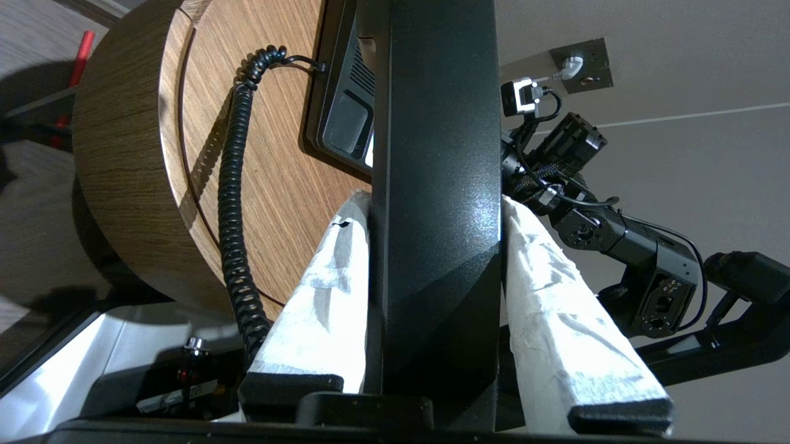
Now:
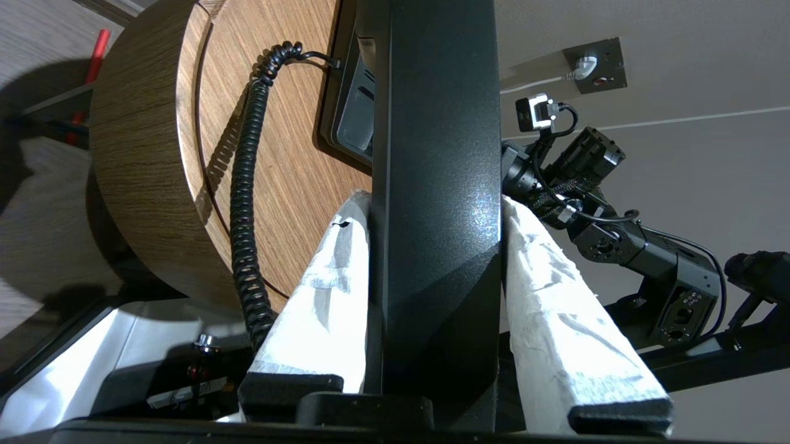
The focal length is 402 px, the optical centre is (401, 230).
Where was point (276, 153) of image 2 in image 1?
[261, 157]
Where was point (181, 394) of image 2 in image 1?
[171, 398]
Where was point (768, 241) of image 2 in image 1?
[751, 237]
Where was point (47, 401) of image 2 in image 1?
[35, 407]
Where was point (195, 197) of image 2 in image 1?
[179, 203]
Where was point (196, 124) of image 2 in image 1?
[179, 129]
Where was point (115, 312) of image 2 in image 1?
[102, 317]
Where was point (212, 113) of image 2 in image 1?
[196, 118]
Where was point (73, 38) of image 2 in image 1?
[56, 40]
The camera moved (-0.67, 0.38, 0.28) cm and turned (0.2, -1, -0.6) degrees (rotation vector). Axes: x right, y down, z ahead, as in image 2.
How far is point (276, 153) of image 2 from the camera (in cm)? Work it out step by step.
Same point in image 1: (261, 157)
Lens distortion: small
Corrected for the turn = (261, 157) rotated by (-0.2, 1, 0.6) degrees = (270, 157)
Parallax in x = 270 - 276 = -6 px, too small to triangulate
Depth by eye ≈ 35.8 cm
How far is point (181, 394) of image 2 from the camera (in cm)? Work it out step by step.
Same point in image 1: (171, 398)
Lens distortion: small
Corrected for the turn = (171, 398) rotated by (-0.2, 1, 0.6) degrees = (178, 396)
Parallax in x = 178 - 181 = -3 px, too small to triangulate
Depth by eye ≈ 59.8 cm
